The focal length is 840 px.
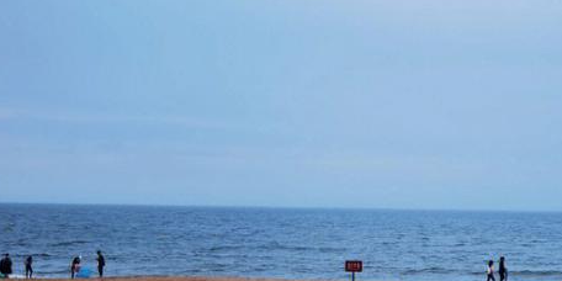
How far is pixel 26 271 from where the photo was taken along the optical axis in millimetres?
57505

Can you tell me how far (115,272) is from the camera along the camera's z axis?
71.5 meters

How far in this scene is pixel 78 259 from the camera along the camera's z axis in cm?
5980

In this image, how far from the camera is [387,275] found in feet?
233

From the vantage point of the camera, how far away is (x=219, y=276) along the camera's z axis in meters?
62.0

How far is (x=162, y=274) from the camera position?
69596 millimetres
